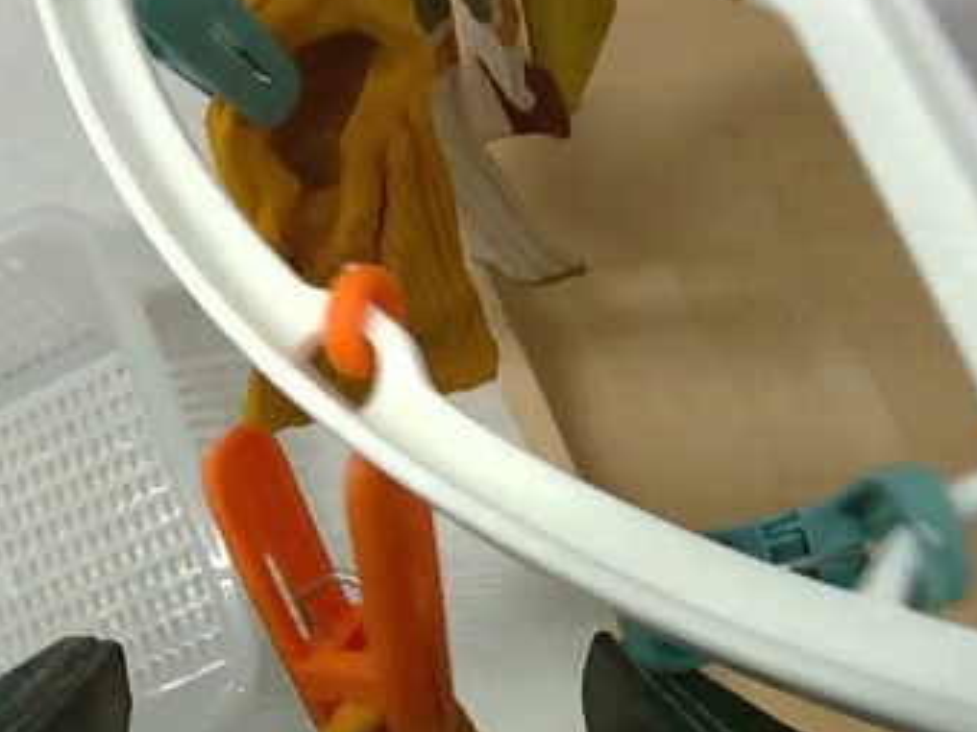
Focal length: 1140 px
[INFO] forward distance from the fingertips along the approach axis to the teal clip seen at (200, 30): 64 mm
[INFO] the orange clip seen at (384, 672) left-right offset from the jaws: Right 6 mm
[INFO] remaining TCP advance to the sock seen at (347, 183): 67 mm
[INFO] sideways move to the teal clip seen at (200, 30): Left 18 mm
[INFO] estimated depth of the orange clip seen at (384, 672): 133 mm
